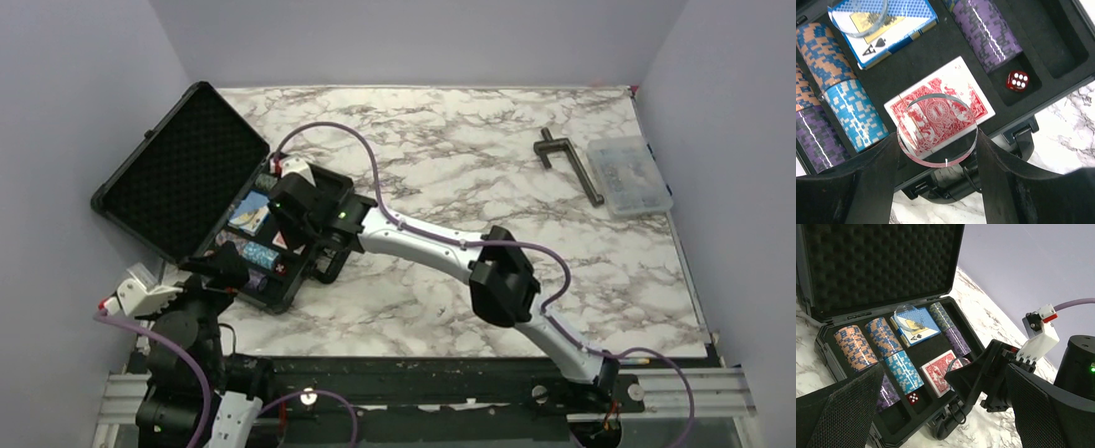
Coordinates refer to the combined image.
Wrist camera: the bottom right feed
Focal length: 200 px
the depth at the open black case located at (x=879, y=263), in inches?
approx. 14.2 in

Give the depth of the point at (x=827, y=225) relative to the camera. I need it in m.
approx. 0.275 m

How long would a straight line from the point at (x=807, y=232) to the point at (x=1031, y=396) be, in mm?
approx. 308 mm

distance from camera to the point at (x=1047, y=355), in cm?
approx. 86.2 cm

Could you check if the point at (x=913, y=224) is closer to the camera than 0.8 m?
yes

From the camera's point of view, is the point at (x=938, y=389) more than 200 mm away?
yes

